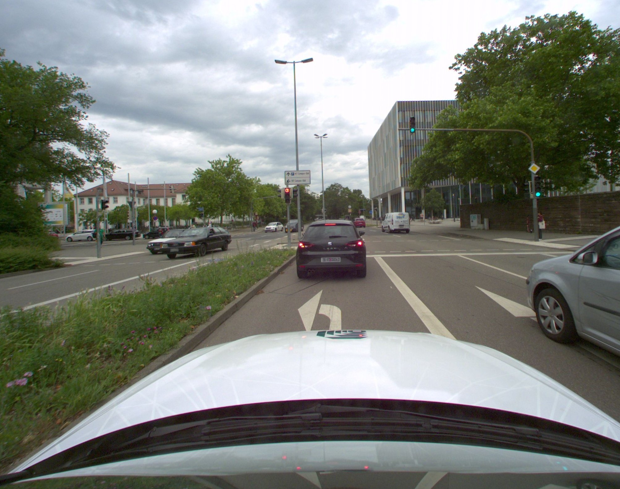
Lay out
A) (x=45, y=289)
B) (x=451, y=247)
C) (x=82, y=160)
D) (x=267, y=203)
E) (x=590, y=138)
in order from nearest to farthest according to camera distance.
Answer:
(x=45, y=289) → (x=451, y=247) → (x=590, y=138) → (x=82, y=160) → (x=267, y=203)

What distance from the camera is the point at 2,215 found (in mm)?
20037

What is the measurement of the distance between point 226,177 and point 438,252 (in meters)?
46.4

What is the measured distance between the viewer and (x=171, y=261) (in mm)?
13856

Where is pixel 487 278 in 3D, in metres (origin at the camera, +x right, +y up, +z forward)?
(4.19, -0.78, 6.80)

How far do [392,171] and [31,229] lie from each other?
67.8 metres

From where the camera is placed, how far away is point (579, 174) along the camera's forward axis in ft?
73.8

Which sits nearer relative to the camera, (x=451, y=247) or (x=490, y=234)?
(x=451, y=247)

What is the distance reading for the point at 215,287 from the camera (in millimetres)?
6184

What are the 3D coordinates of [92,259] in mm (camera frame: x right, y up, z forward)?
(-11226, -689, 17014)

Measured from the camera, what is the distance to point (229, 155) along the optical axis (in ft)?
172

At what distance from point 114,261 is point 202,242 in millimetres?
4483

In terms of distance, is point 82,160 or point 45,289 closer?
point 45,289

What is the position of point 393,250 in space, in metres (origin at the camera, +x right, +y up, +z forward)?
(3.70, -0.26, 12.86)

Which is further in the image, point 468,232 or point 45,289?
point 468,232

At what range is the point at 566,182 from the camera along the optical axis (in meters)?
20.0

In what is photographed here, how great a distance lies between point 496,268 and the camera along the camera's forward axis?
7866 millimetres

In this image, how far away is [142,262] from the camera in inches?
551

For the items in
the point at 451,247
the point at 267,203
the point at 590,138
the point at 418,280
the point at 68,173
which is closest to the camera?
the point at 418,280

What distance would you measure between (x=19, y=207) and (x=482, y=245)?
27941mm

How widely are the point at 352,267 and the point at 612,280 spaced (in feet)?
15.5

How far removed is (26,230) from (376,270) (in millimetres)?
23750

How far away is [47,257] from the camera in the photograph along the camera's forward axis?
46.1ft
